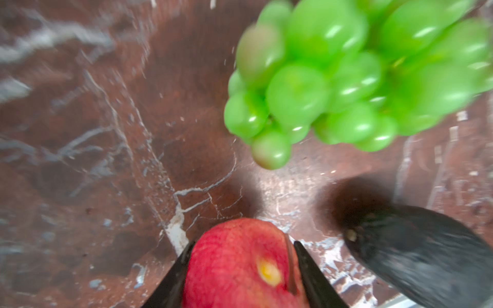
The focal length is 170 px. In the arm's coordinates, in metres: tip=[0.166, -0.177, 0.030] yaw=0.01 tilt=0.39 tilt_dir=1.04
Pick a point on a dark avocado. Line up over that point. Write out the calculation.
Dark avocado: pixel (416, 247)
Going straight down, the gripper lands at: (236, 227)
Gap right in the picture ~ 0.092 m
Gap up in the picture ~ 0.002 m
Picture right, in the arm's axes = (cos(yaw), sin(yaw)) = (cos(0.01), sin(0.01)) = (1.000, 0.010)
Picture up, in the arm's axes = (-sin(yaw), cos(yaw)) = (-0.010, 1.000)
Move = gap right * picture right + gap up * picture up = 0.092 * (1.000, 0.010) + 0.002 * (-0.010, 1.000) = (0.092, 0.003) m
Target = tip + move = (0.166, -0.177) + (0.092, 0.003) = (0.258, -0.174) m
Length of the move = sqrt(0.092**2 + 0.003**2) = 0.092 m
Lined up to begin with (within 0.02 m)? 0.092 >= 0.02, so no
